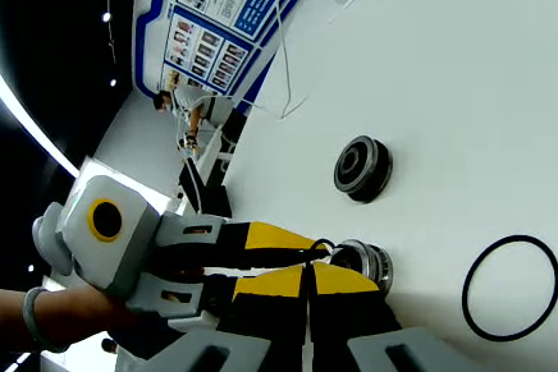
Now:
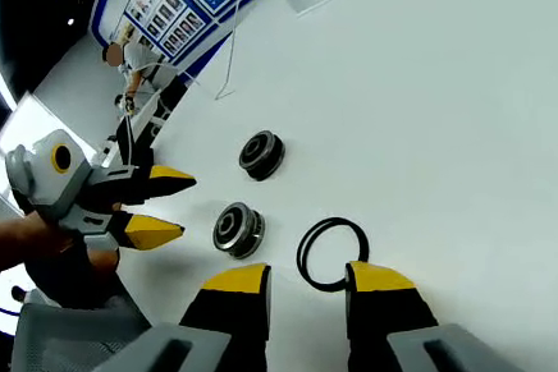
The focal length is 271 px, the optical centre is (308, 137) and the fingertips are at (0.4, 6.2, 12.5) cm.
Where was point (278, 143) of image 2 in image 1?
[382, 148]
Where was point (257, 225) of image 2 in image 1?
[383, 264]
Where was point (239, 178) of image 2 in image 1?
[341, 204]
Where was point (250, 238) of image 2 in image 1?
[379, 285]
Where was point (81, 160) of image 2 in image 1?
[139, 215]
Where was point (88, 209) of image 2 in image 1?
[166, 277]
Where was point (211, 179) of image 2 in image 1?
[306, 214]
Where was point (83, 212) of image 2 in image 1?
[159, 284]
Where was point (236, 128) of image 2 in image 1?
[319, 142]
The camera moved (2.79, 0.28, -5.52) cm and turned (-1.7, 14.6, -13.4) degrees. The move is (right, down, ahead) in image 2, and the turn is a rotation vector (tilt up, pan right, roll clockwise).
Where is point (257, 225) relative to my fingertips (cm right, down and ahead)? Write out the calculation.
In image 1: (383, 264)
Lens distortion: too large to triangulate
Depth by eye ≈ 19.1 cm
Right of the camera ≈ -3.7 cm
Down from the camera ≈ 6.6 cm
From the fingertips = (right, down, depth) - fingertips = (-3.7, 6.6, 19.1) - (0.4, 6.2, 12.5) = (-4.1, 0.4, 6.6) cm
Between the fingers? no
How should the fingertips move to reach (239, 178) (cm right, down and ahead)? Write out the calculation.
In image 1: (341, 204)
Lens distortion: too large to triangulate
Depth by eye ≈ 26.3 cm
Right of the camera ≈ -6.8 cm
Down from the camera ≈ 4.1 cm
From the fingertips = (right, down, depth) - fingertips = (-6.8, 4.1, 26.3) - (0.4, 6.2, 12.5) = (-7.2, -2.1, 13.8) cm
Between the fingers? no
